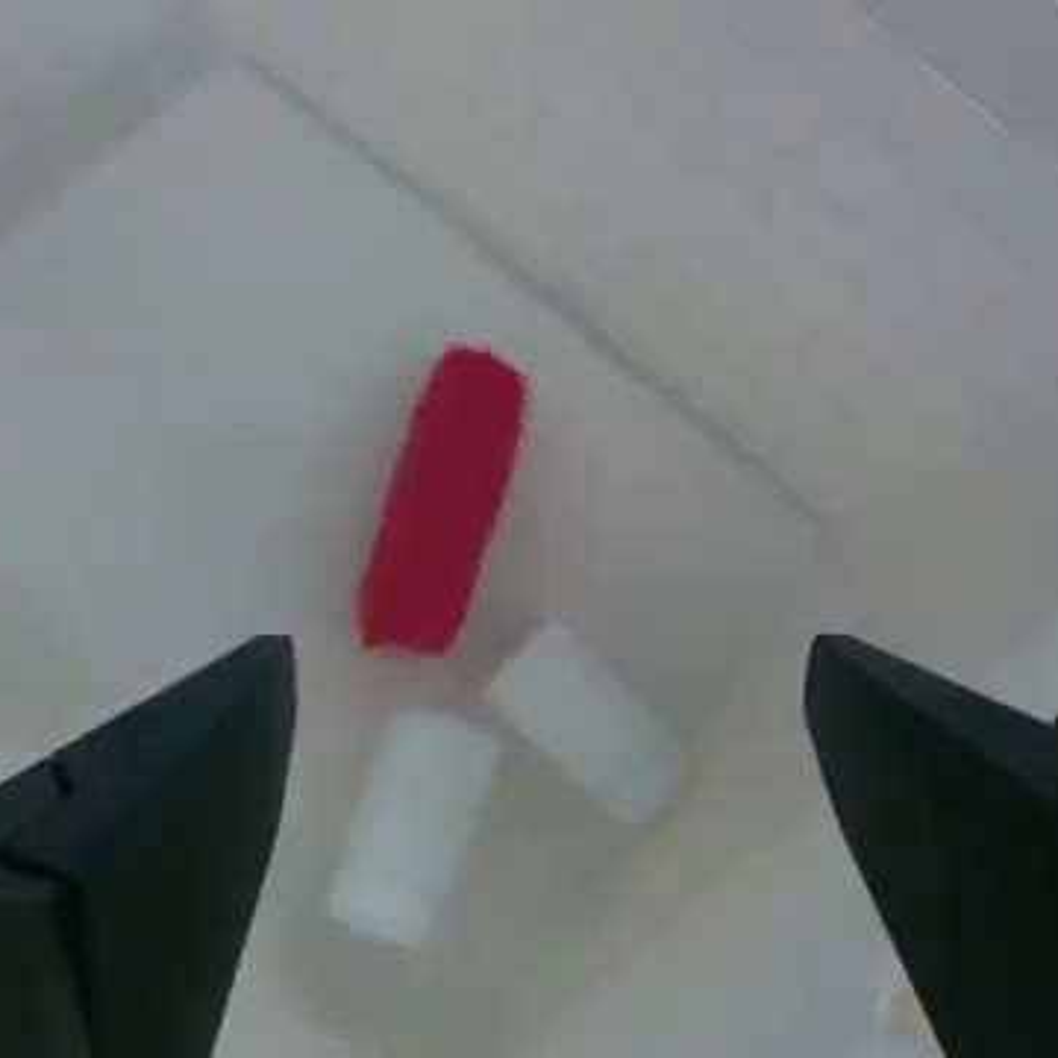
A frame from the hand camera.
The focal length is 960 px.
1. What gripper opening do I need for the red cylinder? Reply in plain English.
Width-wise, the red cylinder comes in at 0.042 meters.
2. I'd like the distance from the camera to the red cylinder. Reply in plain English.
From the lens, the red cylinder is about 0.347 meters away.
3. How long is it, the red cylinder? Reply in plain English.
Judging from the image, the red cylinder is about 0.117 meters long.
